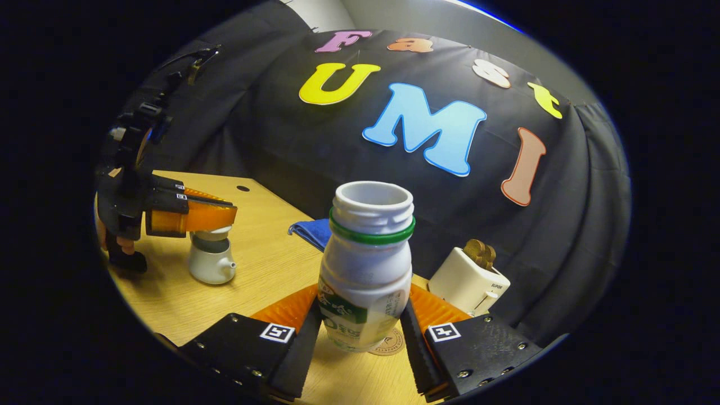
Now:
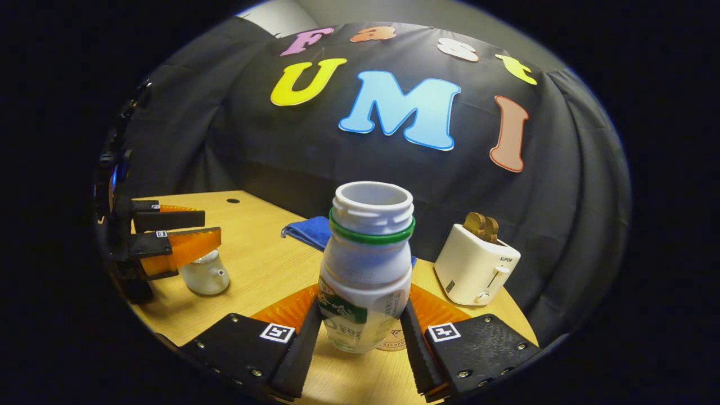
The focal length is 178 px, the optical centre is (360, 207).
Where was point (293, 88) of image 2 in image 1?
[323, 87]
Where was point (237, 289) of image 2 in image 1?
[241, 281]
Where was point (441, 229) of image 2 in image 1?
[441, 251]
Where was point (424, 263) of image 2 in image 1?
[419, 279]
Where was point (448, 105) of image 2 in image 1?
[471, 131]
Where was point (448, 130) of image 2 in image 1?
[466, 156]
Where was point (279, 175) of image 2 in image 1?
[294, 171]
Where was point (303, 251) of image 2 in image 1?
[308, 251]
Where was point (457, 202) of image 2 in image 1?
[461, 228]
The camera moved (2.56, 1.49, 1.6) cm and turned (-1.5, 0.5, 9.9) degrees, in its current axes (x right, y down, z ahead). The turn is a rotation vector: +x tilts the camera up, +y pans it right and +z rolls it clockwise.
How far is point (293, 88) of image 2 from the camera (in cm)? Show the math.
Same point in image 1: (323, 87)
Lens distortion: too large to triangulate
Estimated depth ≈ 56.4 cm
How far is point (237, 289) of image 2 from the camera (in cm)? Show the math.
Same point in image 1: (241, 281)
Lens distortion: too large to triangulate
Estimated depth ≈ 21.0 cm
